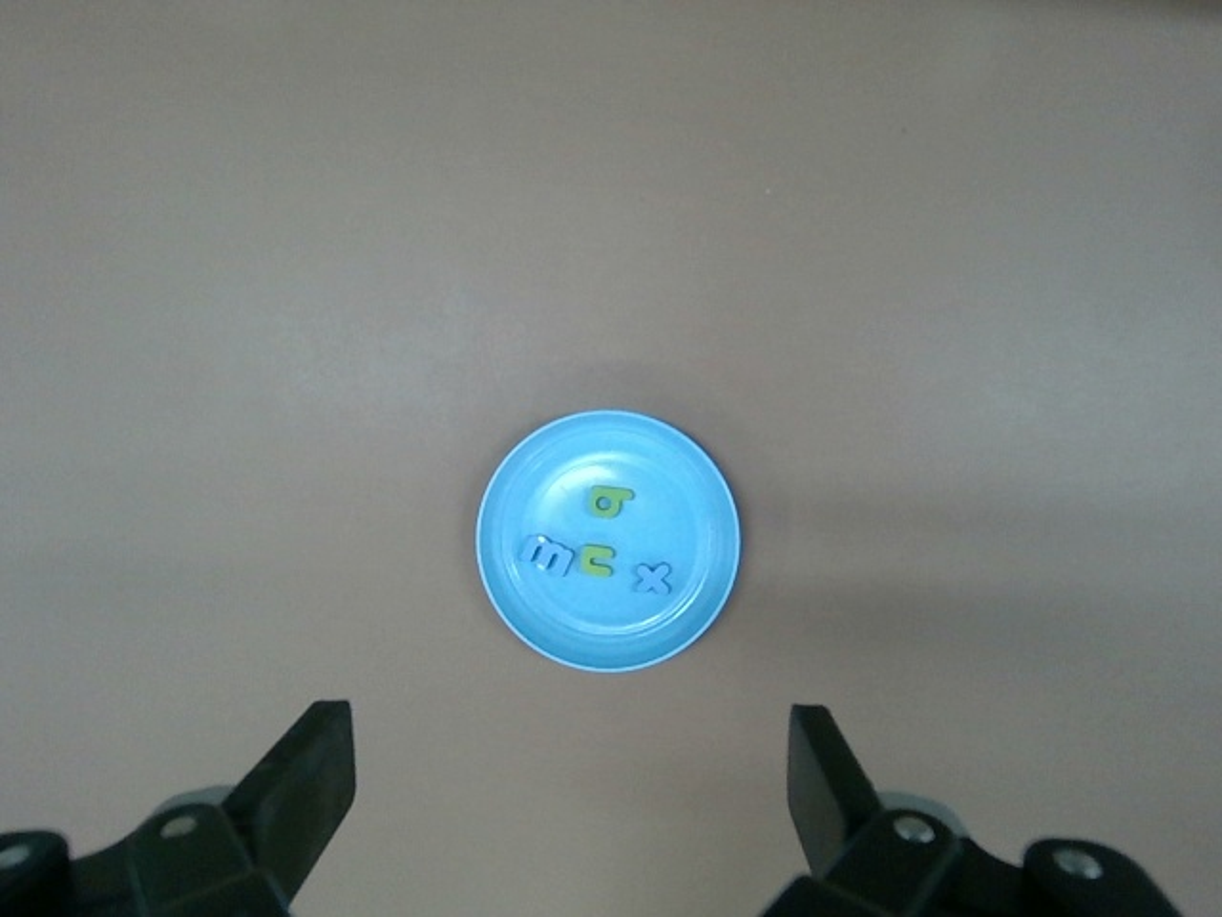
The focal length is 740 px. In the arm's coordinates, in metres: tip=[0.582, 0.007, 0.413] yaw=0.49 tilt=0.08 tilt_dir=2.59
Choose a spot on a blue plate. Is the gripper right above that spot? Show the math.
Blue plate: at (608, 516)
Going straight down, the gripper lands at: (626, 535)
Gap right in the image ≈ -0.015 m
Gap up in the image ≈ 0.015 m
Image right, in the arm's axes = (cos(yaw), sin(yaw)) = (cos(0.49), sin(0.49)) = (0.882, 0.471)
Image up, in the arm's axes = (-sin(yaw), cos(yaw)) = (-0.471, 0.882)
Move = gap right × image right + gap up × image up = -0.015 × (0.882, 0.471) + 0.015 × (-0.471, 0.882) = (-0.020, 0.006) m
New position = tip + move = (0.582, 0.007) + (-0.020, 0.006) = (0.562, 0.013) m
Length of the move = √((-0.020)² + 0.006²) = 0.021 m
Lined up (within 0.02 m)? 0.021 ≥ 0.02, so no
